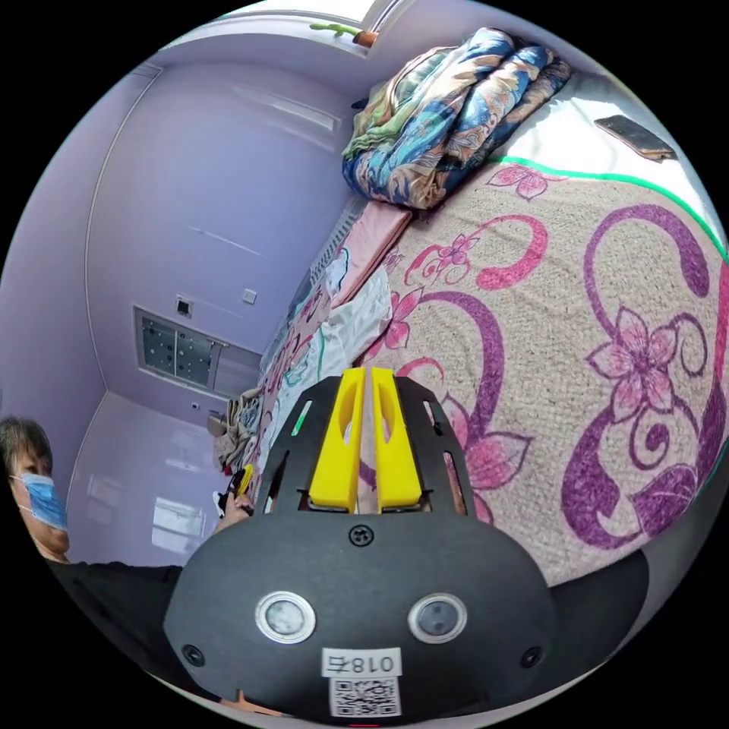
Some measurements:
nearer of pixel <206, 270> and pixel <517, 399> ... Pixel <517, 399>.
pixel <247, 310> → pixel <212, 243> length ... 602 mm.
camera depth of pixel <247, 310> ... 1545 mm.
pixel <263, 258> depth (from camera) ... 1290 mm.
